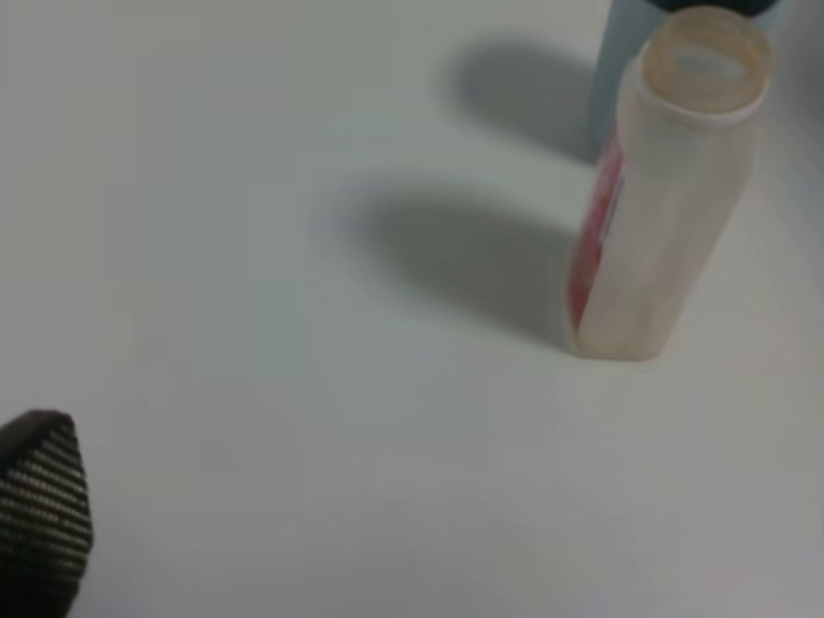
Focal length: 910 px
How long is it, the bottle? (Unit: meters) Digits only.
Answer:
0.145
Do you know how wide the bottle is? (Unit: meters) Digits only.
Answer:
0.050
